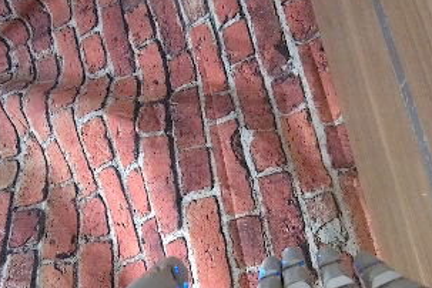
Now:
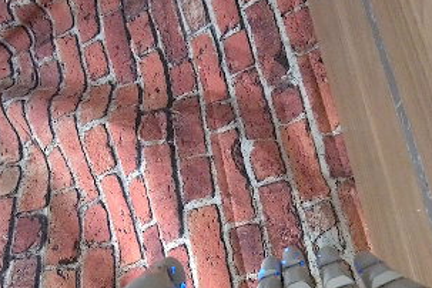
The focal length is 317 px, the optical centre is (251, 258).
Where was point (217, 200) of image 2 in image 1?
[216, 191]
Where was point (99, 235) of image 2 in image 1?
[97, 230]
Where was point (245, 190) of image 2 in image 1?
[245, 181]
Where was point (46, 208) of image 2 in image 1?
[43, 203]
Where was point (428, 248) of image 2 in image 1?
out of view
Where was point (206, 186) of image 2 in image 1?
[204, 177]
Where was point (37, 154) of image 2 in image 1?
[35, 148]
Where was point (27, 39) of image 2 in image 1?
[25, 32]
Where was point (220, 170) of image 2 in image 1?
[219, 161]
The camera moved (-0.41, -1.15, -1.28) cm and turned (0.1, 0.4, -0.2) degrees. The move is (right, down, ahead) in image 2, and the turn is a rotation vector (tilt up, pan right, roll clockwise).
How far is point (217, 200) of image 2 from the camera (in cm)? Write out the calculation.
Match in image 1: (216, 191)
Lens distortion: small, but non-square pixels can throw off triangulation
Depth ≈ 58.7 cm
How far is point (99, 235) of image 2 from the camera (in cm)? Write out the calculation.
Match in image 1: (97, 230)
Lens distortion: small
Without the rotation = (97, 230) rotated by (-0.1, -0.4, 0.2) degrees = (94, 230)
Parallax in x = 94 - 99 = -5 px, too small to triangulate
Depth ≈ 69.2 cm
